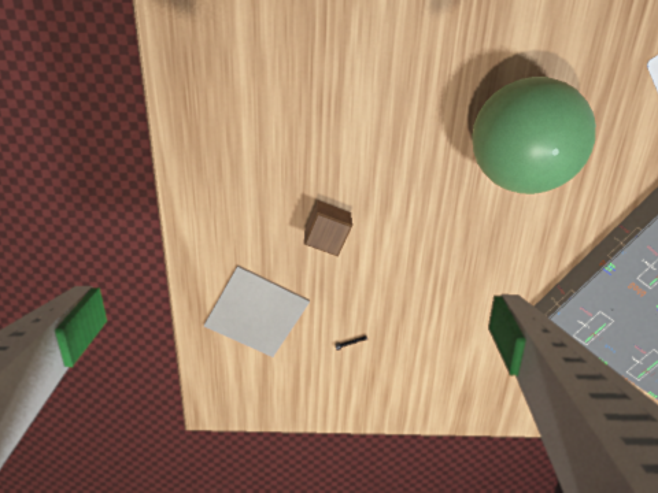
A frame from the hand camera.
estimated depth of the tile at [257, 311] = 14.8in.
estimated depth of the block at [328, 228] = 12.7in.
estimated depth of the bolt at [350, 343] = 15.2in.
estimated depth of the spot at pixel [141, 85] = 38.4in.
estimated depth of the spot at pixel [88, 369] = 50.6in.
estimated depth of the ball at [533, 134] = 10.1in.
